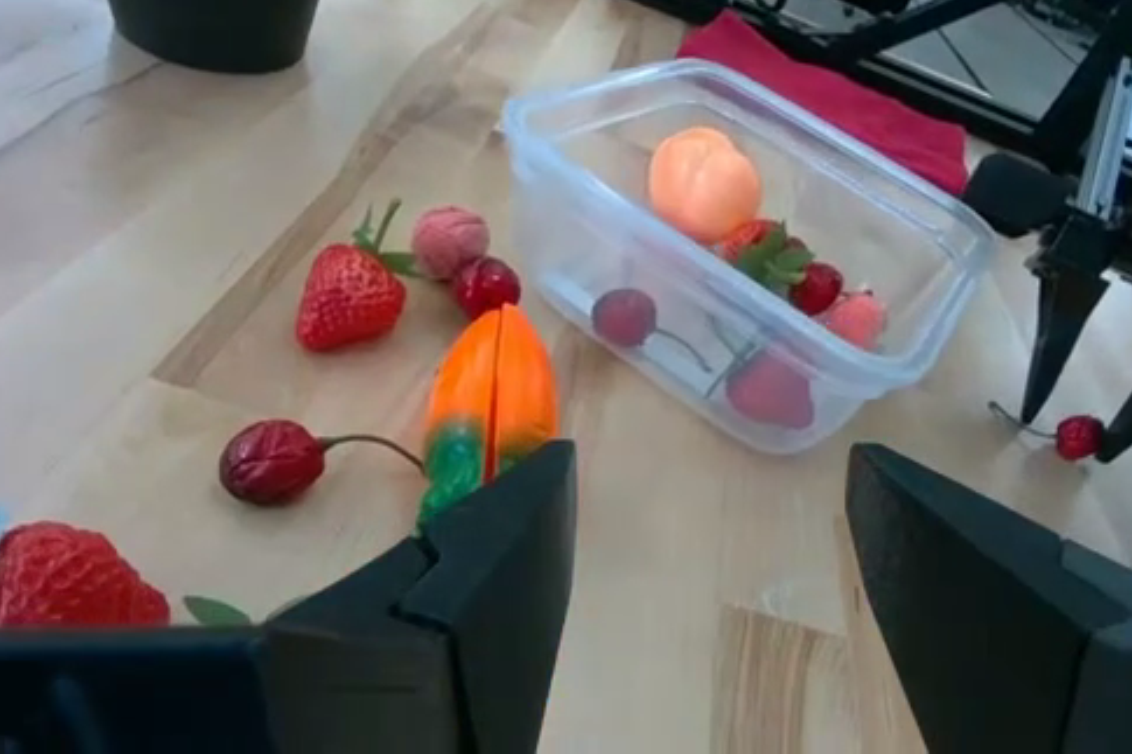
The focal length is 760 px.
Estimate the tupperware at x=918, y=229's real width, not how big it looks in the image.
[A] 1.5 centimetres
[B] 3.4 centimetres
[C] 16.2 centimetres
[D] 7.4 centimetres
C
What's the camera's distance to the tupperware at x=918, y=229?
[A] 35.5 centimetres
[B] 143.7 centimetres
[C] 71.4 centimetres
A
